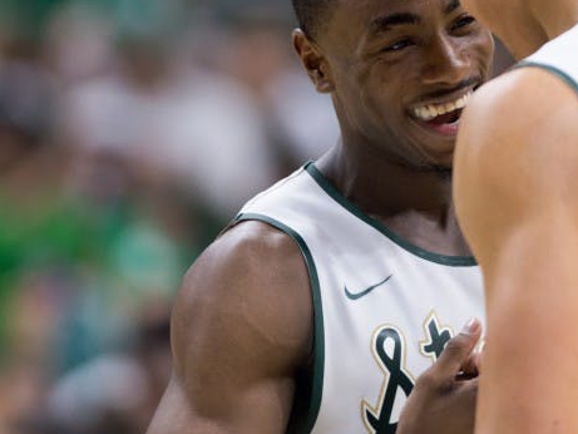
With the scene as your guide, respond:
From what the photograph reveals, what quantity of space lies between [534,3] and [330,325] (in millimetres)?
1167

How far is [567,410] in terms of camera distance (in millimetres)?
5850

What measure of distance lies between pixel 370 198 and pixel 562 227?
216 centimetres

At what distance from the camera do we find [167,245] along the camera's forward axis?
20241 millimetres

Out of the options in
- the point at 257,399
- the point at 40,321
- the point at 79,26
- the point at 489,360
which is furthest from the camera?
the point at 79,26

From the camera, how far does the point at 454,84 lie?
7.66 m

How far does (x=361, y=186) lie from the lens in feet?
26.3

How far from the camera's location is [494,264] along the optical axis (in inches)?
237

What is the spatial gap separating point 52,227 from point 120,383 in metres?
2.55

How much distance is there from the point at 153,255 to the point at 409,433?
44.0 ft

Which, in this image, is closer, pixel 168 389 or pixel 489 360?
pixel 489 360

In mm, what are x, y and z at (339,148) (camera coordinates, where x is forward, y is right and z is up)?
(8178, 101, 138)

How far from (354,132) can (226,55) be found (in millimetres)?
15561

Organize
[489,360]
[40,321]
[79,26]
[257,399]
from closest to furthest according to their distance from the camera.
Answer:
[489,360] → [257,399] → [40,321] → [79,26]

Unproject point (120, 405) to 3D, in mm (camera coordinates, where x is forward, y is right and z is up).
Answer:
(16423, -678, -762)

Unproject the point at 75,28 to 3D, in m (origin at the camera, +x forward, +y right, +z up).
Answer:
(23.20, -1.22, 1.08)

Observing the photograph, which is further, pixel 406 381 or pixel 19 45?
pixel 19 45

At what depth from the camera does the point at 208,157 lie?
21.9 meters

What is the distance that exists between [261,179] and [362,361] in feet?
45.9

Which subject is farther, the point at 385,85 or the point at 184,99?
the point at 184,99

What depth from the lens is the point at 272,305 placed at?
7.45 meters

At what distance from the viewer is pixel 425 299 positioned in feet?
25.4

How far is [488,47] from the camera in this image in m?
7.82
